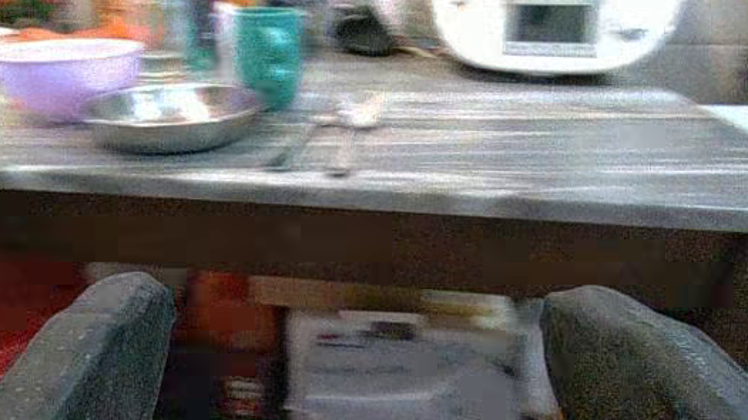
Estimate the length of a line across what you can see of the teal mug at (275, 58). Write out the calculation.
Actual size ≈ 6.2 cm
Edge pixels: (235, 58), (301, 58)
Apparent size = 301 − 235 = 66 px
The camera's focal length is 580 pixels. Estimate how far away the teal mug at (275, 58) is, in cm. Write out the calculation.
Depth = focal length × actual size / apparent size = 580 × 6.2 / 66 = 54.5 cm
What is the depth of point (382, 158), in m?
0.451
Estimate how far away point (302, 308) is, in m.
1.032
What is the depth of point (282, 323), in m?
1.089
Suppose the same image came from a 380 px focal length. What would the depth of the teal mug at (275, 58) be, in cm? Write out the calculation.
Depth = focal length × actual size / apparent size = 380 × 6.2 / 66 = 35.7 cm
